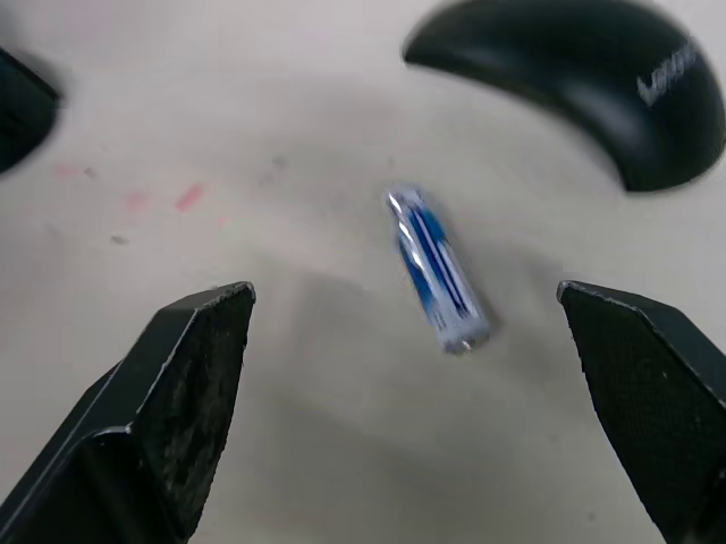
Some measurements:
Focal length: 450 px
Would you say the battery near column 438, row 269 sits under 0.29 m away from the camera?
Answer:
yes
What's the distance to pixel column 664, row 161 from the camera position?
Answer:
~0.131 m
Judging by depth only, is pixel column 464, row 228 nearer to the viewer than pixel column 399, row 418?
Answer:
no
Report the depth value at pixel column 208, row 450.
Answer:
~0.071 m
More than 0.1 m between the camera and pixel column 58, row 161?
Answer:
yes
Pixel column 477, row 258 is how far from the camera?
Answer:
~0.127 m
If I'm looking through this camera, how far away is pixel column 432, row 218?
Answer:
~0.134 m
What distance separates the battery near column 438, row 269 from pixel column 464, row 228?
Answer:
~0.017 m
